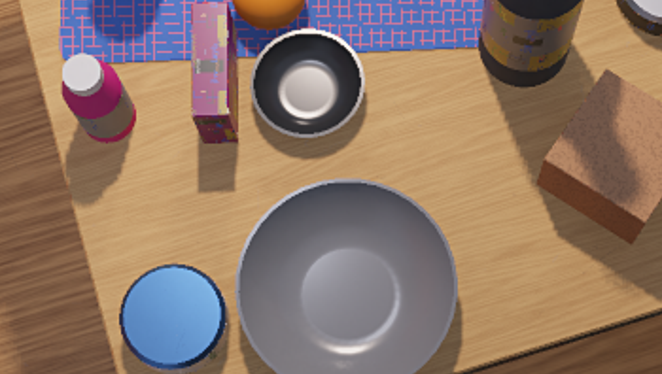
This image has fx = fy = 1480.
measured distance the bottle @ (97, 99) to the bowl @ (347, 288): 0.25 meters
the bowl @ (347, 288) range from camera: 1.19 meters
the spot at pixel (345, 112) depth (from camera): 1.22 meters
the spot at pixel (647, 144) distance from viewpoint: 1.14 meters
